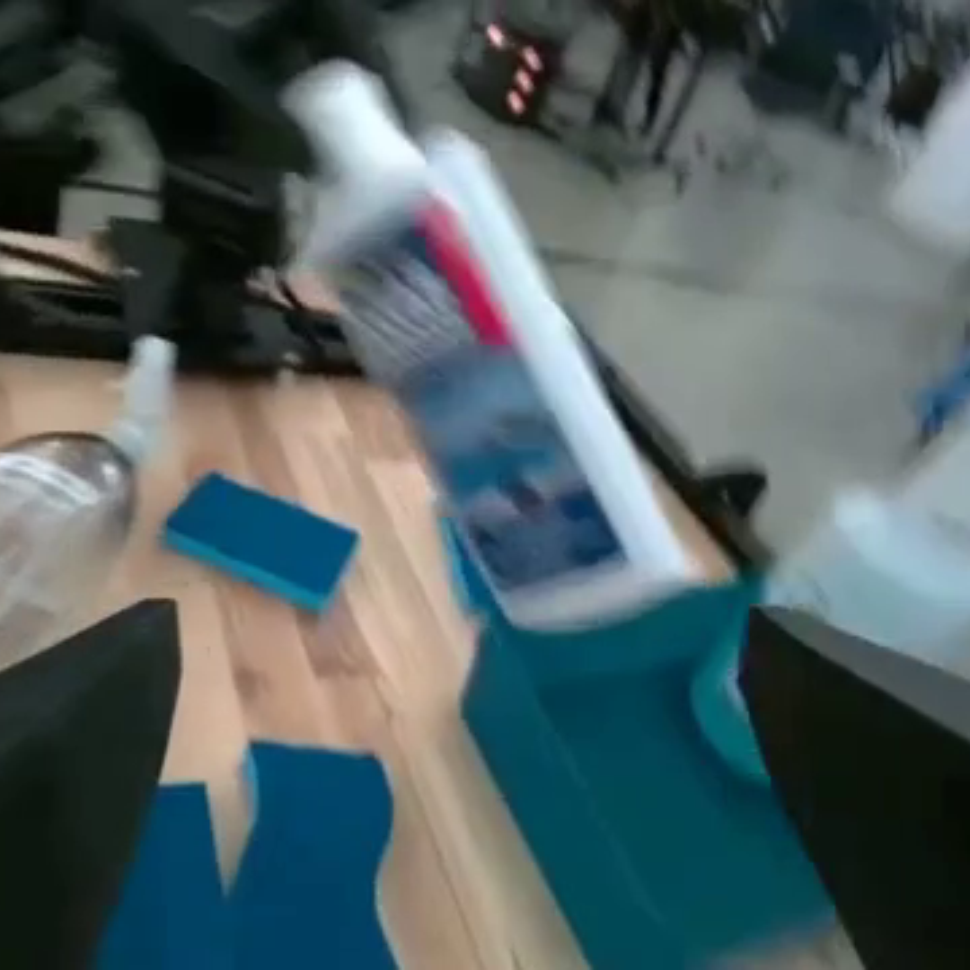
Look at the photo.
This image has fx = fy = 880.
Q1. If the blue sponge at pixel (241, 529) were pushed a little toward the right edge of the frame, would it get farther from the centre?
A. yes
B. no
A1. B

Q2. A mislabeled point sits on the white bottle at pixel (464, 338) although it was supposed to mark the blue sponge. Is the mistake an offset to the right or left?
A. left
B. right
A2. B

Q3. Consider two claims. First: the white bottle at pixel (464, 338) is farther from the lens than the blue sponge. Second: the blue sponge is farther from the lens than the white bottle at pixel (464, 338). Which one is wrong, the second claim or the first claim?
A. the second claim
B. the first claim
A3. B

